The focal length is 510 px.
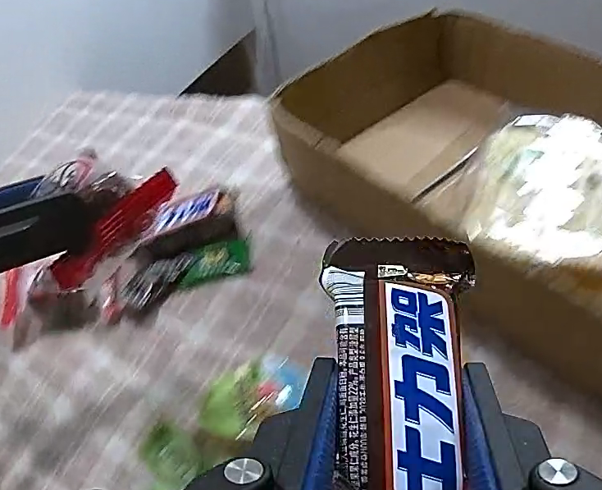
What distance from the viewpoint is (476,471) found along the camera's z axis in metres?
0.081

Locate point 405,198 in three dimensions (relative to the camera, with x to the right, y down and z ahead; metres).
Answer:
(0.045, -0.020, 0.215)

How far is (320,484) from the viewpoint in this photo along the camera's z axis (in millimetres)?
81

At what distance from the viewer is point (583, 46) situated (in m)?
0.591

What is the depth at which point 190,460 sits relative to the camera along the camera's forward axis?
0.706 feet

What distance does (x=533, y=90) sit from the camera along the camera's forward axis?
31.4cm

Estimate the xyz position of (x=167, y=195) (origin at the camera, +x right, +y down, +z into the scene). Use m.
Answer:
(-0.049, -0.018, 0.179)

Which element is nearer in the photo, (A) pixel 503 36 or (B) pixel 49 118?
(A) pixel 503 36

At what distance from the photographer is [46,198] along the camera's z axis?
151 mm

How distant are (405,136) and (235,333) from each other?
176 mm

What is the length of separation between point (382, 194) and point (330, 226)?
0.077m

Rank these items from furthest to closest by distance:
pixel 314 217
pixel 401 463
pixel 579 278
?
1. pixel 314 217
2. pixel 579 278
3. pixel 401 463

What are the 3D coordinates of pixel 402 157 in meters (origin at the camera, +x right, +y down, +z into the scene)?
(0.065, -0.057, 0.321)

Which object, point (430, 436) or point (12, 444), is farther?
point (12, 444)

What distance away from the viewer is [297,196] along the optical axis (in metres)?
0.326

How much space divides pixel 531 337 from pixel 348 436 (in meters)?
0.140

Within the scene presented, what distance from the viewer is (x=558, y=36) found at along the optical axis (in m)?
0.602

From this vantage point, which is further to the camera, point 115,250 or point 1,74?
point 1,74

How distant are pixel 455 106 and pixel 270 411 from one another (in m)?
0.255

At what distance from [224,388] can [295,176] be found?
14.5 centimetres

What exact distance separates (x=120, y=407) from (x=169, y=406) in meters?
0.030

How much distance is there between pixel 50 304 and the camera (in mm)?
283

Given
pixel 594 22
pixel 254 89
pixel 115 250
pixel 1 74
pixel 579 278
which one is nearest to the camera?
pixel 115 250
